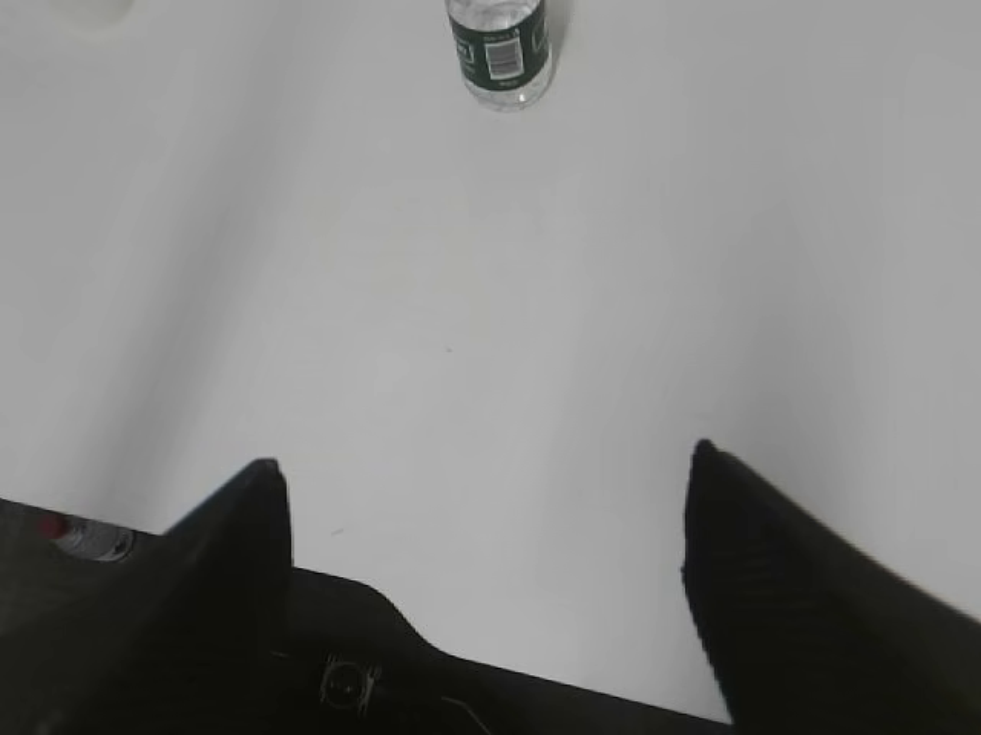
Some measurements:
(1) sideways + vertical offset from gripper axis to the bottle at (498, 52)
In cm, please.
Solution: Right by 1.4cm, then up by 4.5cm.
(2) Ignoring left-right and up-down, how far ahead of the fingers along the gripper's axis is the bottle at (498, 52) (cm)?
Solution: Roughly 35.0cm.
